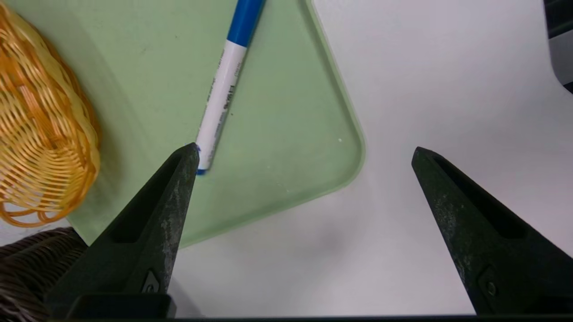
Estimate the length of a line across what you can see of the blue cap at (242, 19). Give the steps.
True size ≈ 1.5 cm
Endpoints: (233, 16), (255, 24)
Apparent size = sqrt((255 - 233)^2 + (24 - 16)^2) = 23 px
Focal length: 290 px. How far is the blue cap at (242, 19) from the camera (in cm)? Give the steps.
Depth = focal length * true size / apparent size = 290 * 1.5 / 23 = 18.9 cm
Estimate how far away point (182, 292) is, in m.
0.30
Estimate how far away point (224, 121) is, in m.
0.23
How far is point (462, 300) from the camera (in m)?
0.28
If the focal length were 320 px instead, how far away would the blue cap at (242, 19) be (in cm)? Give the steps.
Depth = focal length * true size / apparent size = 320 * 1.5 / 23 = 20.9 cm
